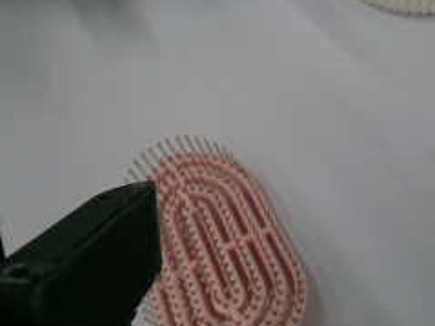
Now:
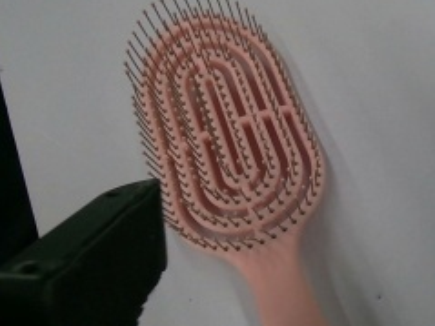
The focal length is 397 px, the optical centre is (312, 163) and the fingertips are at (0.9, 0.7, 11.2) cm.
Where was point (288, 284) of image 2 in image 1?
out of view
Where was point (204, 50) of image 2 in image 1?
[188, 185]
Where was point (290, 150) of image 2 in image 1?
[273, 270]
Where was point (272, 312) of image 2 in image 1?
out of view
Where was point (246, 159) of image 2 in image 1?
[233, 284]
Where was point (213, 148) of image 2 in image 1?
[202, 276]
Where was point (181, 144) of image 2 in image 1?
[172, 276]
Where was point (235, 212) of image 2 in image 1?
out of view
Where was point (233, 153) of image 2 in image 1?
[221, 279]
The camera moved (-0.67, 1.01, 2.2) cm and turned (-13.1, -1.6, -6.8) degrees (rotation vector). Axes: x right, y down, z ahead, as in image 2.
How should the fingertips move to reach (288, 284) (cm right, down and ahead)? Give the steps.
Same point in image 1: out of view, so can't triangulate
Depth by eye ≈ 14.3 cm
Right of the camera = (x − centre x) × depth / focal length = (288 − 312) × 14.3 / 397 = -0.9 cm
Down from the camera = (y − centre y) × depth / focal length = (284 − 163) × 14.3 / 397 = 4.4 cm
Offset = (right, down, depth) − fingertips = (-0.9, 4.4, 14.3) − (0.9, 0.7, 11.2) = (-1.8, 3.7, 3.1) cm
Is that point where the fingertips would close? no
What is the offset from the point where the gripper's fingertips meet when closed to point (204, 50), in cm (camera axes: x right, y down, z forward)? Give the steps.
Same point in image 1: (188, 185)
Lens distortion: small
Corrected for the turn = (188, 185) rotated by (13.1, 1.6, 6.8) degrees = (202, 79)
Parallax in y = 79 − 50 = 29 px
Pixels from centre = 79 − 163 = -84 px
Depth = (focal length × move down − pixels from centre × move ahead) / parallax = (397 × 1.01 − (-84) × 2.2) / 29 = (400.97 − (-184.8)) / 29 = 585.77 / 29 = 20.2 cm
Right of the camera = (x − centre x) × depth / focal length = (204 − 312) × 20.2 / 397 = -5.5 cm
Down from the camera = (y − centre y) × depth / focal length = (50 − 163) × 20.2 / 397 = -5.7 cm
Offset = (right, down, depth) − fingertips = (-5.5, -5.7, 20.2) − (0.9, 0.7, 11.2) = (-6.4, -6.4, 9.0) cm
Is that point where the fingertips would close? no
